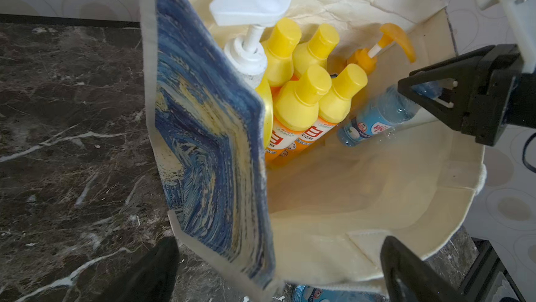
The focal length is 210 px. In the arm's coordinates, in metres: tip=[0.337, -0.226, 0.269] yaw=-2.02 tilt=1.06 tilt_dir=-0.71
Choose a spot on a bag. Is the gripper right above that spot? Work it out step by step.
Bag: at (249, 216)
Spot straight below the gripper: (207, 257)
Gap right in the image: about -0.013 m, after correcting for the viewing angle (in raw pixels, the point is right of the landing spot)
Gap up in the image: about 0.013 m
Image right, in the arm's axes = (cos(yaw), sin(yaw)) = (cos(-2.02), sin(-2.02)) = (-0.434, -0.901)
Image up, in the arm's axes = (-sin(yaw), cos(yaw)) = (0.901, -0.434)
Move = gap right * image right + gap up * image up = -0.013 * (-0.434, -0.901) + 0.013 * (0.901, -0.434) = (0.017, 0.006) m
Goal = tip + move = (0.337, -0.226) + (0.017, 0.006) = (0.354, -0.220) m
Length of the move = sqrt(0.017^2 + 0.006^2) = 0.018 m
Lined up (within 0.02 m)? 0.018 < 0.02, so yes
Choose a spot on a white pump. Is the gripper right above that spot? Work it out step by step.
White pump: at (252, 5)
Spot straight below the gripper: (207, 257)
Gap right in the image: about -0.030 m, after correcting for the viewing angle (in raw pixels, the point is right of the landing spot)
Gap up in the image: about 0.112 m
Image right, in the arm's axes = (cos(yaw), sin(yaw)) = (cos(-2.02), sin(-2.02)) = (-0.434, -0.901)
Image up, in the arm's axes = (-sin(yaw), cos(yaw)) = (0.901, -0.434)
Move = gap right * image right + gap up * image up = -0.030 * (-0.434, -0.901) + 0.112 * (0.901, -0.434) = (0.114, -0.022) m
Goal = tip + move = (0.337, -0.226) + (0.114, -0.022) = (0.451, -0.248) m
Length of the move = sqrt(0.114^2 + (-0.022)^2) = 0.116 m
Lined up (within 0.02 m)? 0.116 >= 0.02, so no
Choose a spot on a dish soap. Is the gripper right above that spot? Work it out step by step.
Dish soap: at (301, 94)
Spot straight below the gripper: (207, 257)
Gap right in the image: about 0.038 m
Gap up in the image: about 0.122 m
Image right, in the arm's axes = (cos(yaw), sin(yaw)) = (cos(-2.02), sin(-2.02)) = (-0.434, -0.901)
Image up, in the arm's axes = (-sin(yaw), cos(yaw)) = (0.901, -0.434)
Move = gap right * image right + gap up * image up = 0.038 * (-0.434, -0.901) + 0.122 * (0.901, -0.434) = (0.093, -0.087) m
Goal = tip + move = (0.337, -0.226) + (0.093, -0.087) = (0.430, -0.313) m
Length of the move = sqrt(0.093^2 + (-0.087)^2) = 0.127 m
Lined up (within 0.02 m)? 0.127 >= 0.02, so no
